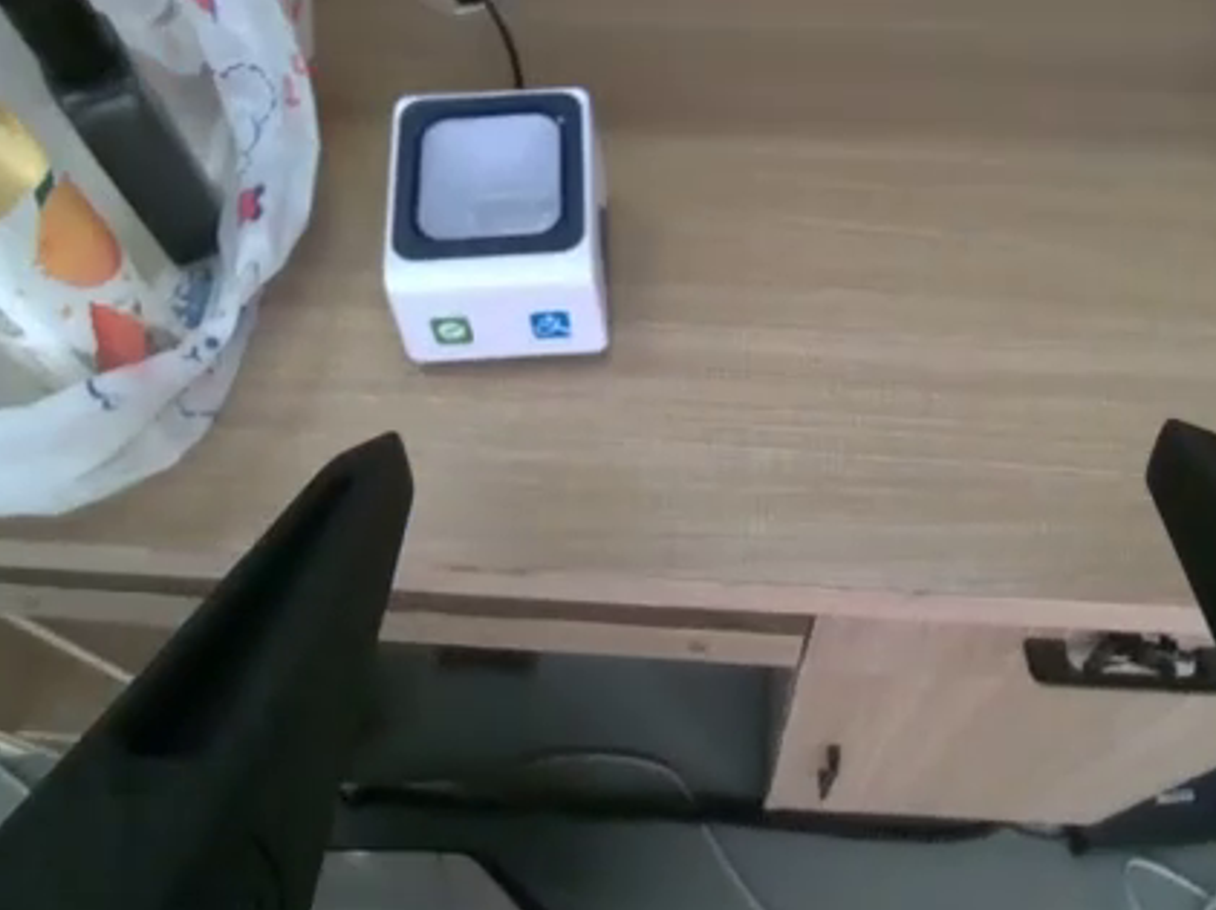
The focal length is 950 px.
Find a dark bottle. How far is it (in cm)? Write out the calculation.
Location: (105, 96)
Edge pixels: (81, 138), (149, 93)
Apparent span = √((149 − 81)² + (138 − 93)²) = 82 px
True span ≈ 3.5 cm
Depth = focal length × true span / apparent span = 950 × 3.5 / 82 = 40.5 cm
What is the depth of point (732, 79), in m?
0.532
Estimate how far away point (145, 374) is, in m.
0.412
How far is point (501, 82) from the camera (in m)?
0.527
